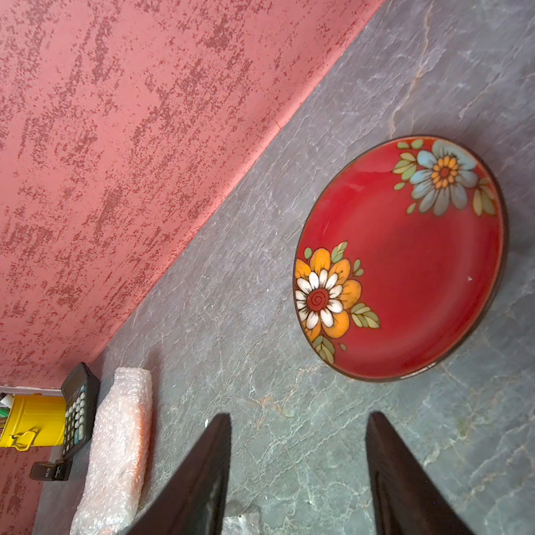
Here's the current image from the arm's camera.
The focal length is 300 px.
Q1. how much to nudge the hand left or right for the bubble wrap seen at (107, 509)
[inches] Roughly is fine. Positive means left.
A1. 8

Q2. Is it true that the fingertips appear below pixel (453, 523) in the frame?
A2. no

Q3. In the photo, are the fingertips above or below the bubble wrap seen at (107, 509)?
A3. above

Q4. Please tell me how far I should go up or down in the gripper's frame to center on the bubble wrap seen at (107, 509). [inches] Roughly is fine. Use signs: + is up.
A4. -12

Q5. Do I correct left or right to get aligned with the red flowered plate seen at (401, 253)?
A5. right

